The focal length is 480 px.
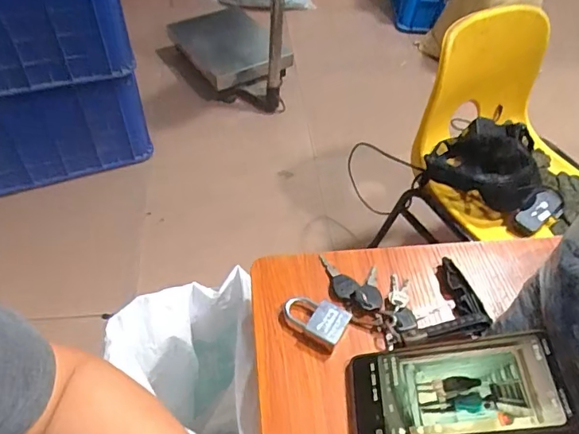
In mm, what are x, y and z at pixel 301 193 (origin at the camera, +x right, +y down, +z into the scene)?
(35, -67, 1373)

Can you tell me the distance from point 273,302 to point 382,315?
0.352 ft

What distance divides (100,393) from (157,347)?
240mm

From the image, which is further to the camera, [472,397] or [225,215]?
[225,215]

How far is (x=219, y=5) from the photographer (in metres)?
2.231

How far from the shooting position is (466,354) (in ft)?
1.333

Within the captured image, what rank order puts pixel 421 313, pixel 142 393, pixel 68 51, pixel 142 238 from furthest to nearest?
pixel 142 238, pixel 68 51, pixel 421 313, pixel 142 393

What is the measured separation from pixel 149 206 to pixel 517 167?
3.009 feet

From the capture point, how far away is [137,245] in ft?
4.438

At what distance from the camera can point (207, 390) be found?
0.640m

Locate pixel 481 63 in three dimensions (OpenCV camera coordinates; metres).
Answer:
(0.394, -0.316, 0.987)

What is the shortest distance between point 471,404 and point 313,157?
111.9 centimetres

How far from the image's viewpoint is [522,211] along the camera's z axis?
0.955m

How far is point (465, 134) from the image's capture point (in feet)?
3.422

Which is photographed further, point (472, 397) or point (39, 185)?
point (39, 185)

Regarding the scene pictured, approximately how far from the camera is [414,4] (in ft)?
7.094

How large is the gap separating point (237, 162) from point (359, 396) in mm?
1188

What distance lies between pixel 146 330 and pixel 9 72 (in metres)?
0.949

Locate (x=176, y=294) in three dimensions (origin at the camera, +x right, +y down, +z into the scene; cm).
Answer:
(-12.6, 8.6, 53.4)

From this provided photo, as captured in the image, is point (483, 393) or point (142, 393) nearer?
point (142, 393)

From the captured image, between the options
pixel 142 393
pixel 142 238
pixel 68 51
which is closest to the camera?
pixel 142 393

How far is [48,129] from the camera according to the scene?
128.7 cm

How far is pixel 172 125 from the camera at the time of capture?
5.362ft
